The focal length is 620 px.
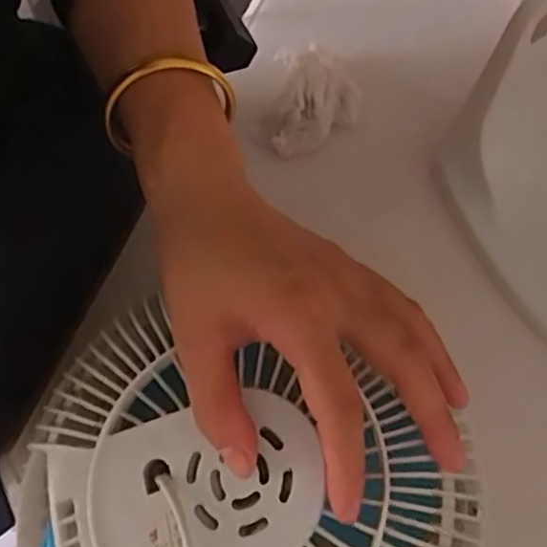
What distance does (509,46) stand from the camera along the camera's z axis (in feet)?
1.068

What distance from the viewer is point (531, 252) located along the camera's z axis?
0.406m

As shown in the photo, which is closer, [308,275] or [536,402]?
[308,275]

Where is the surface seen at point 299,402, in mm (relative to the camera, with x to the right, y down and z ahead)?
(12, 52, 267)

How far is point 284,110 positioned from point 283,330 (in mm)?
240

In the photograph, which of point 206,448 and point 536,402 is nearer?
point 206,448

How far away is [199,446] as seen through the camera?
0.868ft

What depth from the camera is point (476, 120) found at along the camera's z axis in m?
0.378

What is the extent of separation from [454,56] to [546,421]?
0.377 metres

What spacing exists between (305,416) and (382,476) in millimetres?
38

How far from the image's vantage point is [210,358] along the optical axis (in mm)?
254

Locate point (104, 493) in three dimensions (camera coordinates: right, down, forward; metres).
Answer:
(-0.065, 0.084, 0.260)

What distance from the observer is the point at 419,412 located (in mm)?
254

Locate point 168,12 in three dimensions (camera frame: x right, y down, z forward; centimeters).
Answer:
(-5.1, -12.9, 29.9)

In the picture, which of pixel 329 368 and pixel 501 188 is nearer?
pixel 329 368

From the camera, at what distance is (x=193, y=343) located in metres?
0.257

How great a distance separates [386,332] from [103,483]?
0.415 feet

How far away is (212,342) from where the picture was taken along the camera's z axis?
254 mm

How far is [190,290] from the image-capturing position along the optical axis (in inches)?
10.14

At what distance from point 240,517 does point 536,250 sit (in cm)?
26.4
